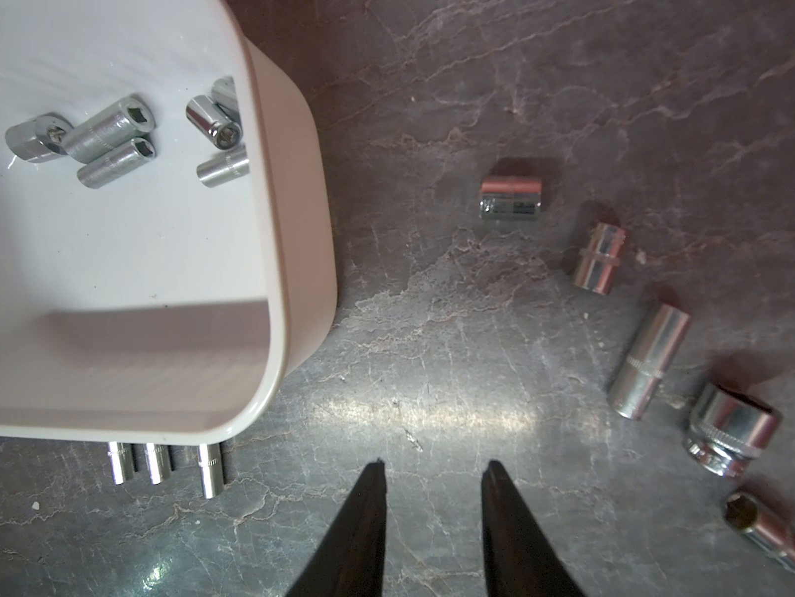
- Between the short socket at (217, 127) and the thin socket at (661, 334), which has the larger pixel column number, counting from the image's left edge: the short socket at (217, 127) or the thin socket at (661, 334)? Format: JSON
- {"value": "the thin socket"}
- From the camera's view, which side of the short socket at (217, 127), right or left, is nearer to the gripper? Format: JSON
- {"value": "right"}
- Once the photo is flipped top to bottom, which side of the frame holds the thin socket at (661, 334), left or right? Format: JSON
- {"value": "right"}
